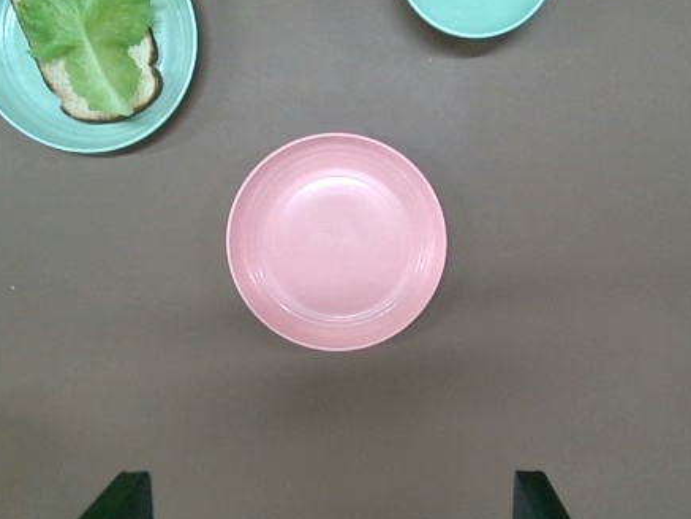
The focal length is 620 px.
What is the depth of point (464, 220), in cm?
57.6
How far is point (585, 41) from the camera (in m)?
0.555
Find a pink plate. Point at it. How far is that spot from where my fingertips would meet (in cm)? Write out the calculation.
Where the fingertips would meet: at (334, 485), depth: about 16.4 cm
Pink plate: at (334, 222), depth: about 57.2 cm
Forward = object depth - fingertip depth = 57.2 - 16.4 = 40.8 cm
Right of the fingertips: about -2.6 cm
Down from the fingertips: about -9.1 cm
Straight-line distance = sqrt(forward^2 + right^2 + down^2) = sqrt(40.8^2 + (-2.6)^2 + (-9.1)^2) = 41.9 cm
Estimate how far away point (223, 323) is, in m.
0.586
